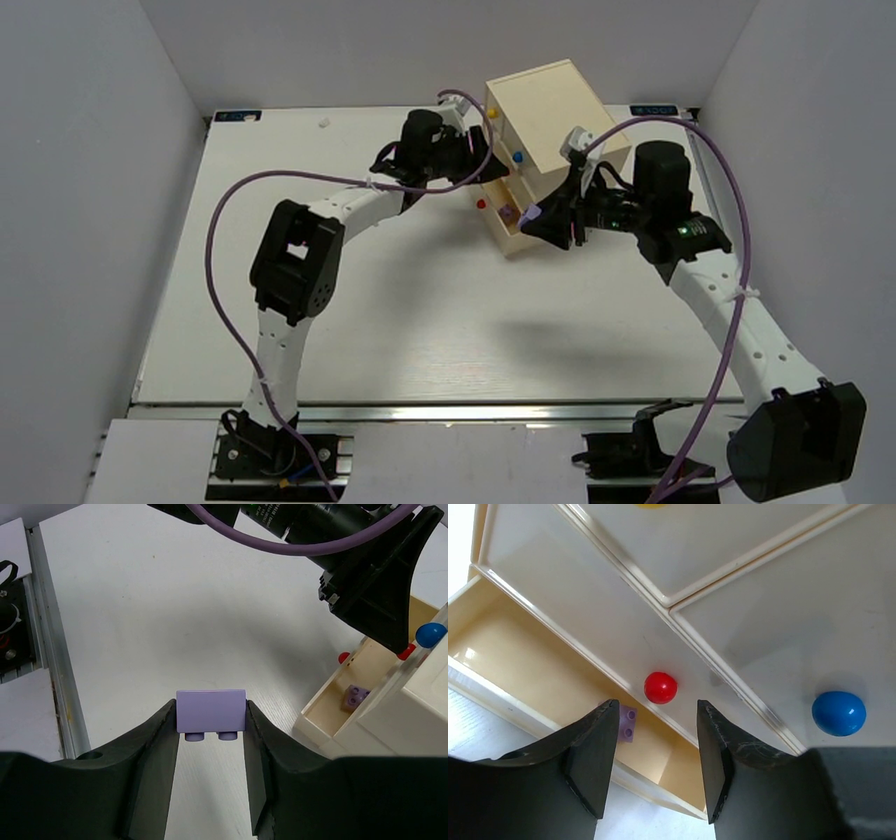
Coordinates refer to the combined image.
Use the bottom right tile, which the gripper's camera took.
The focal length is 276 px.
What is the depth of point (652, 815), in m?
0.274
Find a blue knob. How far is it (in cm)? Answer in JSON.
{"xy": [839, 712], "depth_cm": 10.9}
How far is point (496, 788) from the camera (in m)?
0.049
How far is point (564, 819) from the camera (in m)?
0.074
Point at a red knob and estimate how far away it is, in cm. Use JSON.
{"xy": [659, 687], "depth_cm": 15.3}
